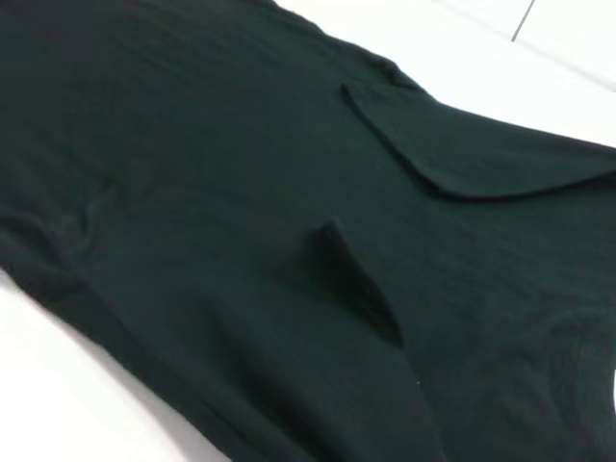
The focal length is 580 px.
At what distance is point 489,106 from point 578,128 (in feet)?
0.37

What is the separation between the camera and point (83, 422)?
0.23 m

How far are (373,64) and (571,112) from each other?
0.27 metres

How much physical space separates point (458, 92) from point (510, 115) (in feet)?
0.19

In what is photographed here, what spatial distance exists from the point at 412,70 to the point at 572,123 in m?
0.19

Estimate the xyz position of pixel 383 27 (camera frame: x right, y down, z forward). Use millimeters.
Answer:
(102, -258, 736)

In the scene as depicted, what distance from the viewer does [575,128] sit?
0.65 m

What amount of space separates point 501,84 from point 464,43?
11.8 cm

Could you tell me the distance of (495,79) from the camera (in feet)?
2.31

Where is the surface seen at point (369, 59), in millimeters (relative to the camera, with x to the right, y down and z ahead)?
(66, -170, 573)

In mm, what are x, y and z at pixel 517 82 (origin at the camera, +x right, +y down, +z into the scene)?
(262, -184, 719)

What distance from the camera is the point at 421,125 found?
50.7cm

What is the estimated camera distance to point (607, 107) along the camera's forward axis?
2.460 ft

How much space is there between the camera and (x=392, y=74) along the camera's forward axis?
56.3cm

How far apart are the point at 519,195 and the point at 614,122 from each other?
1.097 ft

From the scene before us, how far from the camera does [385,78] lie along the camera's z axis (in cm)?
56.0

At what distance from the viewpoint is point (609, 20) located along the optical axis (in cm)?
79.7

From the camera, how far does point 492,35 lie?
0.86m
